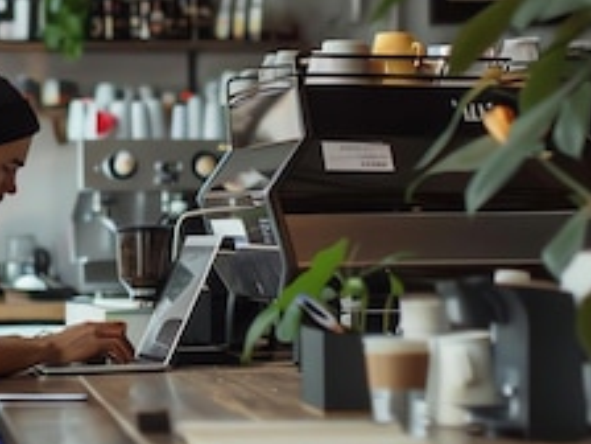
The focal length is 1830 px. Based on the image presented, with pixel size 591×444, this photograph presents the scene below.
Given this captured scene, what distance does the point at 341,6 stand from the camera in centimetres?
643

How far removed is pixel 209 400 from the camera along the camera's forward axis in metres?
2.54

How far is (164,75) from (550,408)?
14.6 ft

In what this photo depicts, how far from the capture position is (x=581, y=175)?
3466 millimetres

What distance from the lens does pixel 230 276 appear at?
3363 mm

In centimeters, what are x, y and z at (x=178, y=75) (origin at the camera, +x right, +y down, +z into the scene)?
(-41, -51, 633)

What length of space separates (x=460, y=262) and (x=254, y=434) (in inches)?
45.9

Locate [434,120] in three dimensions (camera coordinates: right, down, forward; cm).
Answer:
(26, -19, 349)

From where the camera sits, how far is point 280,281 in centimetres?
307

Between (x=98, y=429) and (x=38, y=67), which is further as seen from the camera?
(x=38, y=67)

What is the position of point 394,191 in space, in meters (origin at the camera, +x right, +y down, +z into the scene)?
(0.18, -0.05, 3.29)

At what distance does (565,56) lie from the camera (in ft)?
6.93

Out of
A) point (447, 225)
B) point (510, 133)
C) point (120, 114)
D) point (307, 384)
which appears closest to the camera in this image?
point (510, 133)

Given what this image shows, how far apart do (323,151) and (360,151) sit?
2.9 inches

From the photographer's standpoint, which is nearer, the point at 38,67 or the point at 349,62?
the point at 349,62

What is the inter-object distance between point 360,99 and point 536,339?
1.48 m

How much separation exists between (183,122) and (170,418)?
3.84m

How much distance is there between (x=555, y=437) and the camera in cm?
199

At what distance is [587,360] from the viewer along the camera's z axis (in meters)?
2.02

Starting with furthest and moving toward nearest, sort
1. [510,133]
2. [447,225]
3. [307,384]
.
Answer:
[447,225] > [307,384] > [510,133]

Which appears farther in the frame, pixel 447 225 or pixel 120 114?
pixel 120 114

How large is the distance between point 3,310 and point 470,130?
2.13m

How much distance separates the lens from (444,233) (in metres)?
3.20
